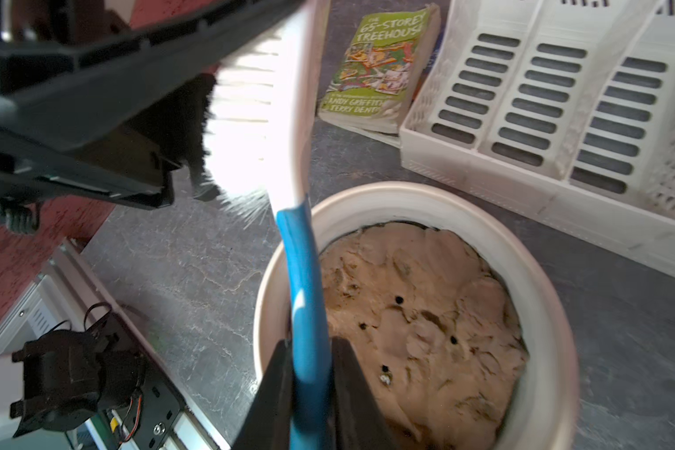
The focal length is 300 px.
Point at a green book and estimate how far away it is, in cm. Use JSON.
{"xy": [366, 100], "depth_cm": 43.5}
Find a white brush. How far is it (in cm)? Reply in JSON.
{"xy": [257, 135], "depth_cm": 9.0}
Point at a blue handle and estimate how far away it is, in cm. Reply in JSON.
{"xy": [307, 383], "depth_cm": 7.4}
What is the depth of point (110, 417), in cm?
41.3
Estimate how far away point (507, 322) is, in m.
0.226
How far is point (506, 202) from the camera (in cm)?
34.9
